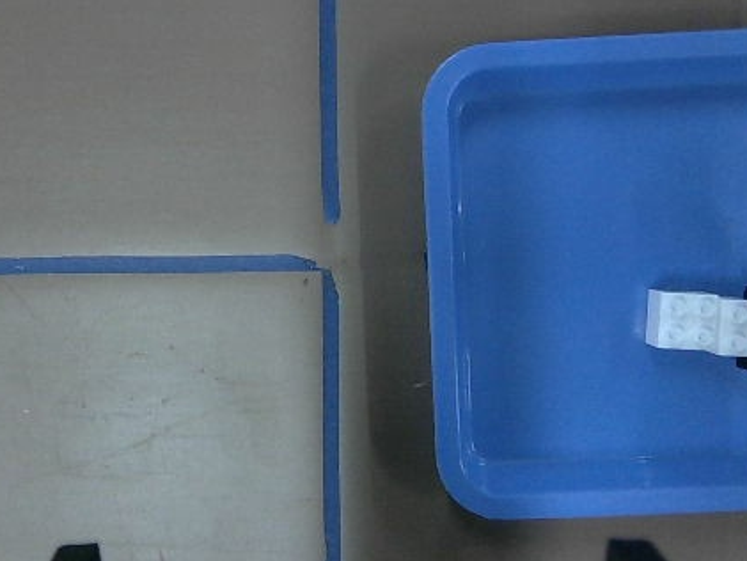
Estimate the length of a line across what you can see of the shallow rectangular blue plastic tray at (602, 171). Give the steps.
Real size ≈ 26.4 cm
Opposite edges: (638, 37), (656, 512)
Size in the image = √((656 - 638)² + (512 - 37)²) = 475 px
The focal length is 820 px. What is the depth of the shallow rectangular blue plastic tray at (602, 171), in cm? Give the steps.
Distance from the camera = focal length · real size / size in the image = 820 · 26.4 / 475 = 45.6 cm
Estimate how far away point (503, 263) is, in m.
0.486
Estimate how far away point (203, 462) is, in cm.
50.2
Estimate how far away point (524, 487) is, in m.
0.472
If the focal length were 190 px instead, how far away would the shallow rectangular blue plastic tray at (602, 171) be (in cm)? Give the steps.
Distance from the camera = focal length · real size / size in the image = 190 · 26.4 / 475 = 10.6 cm
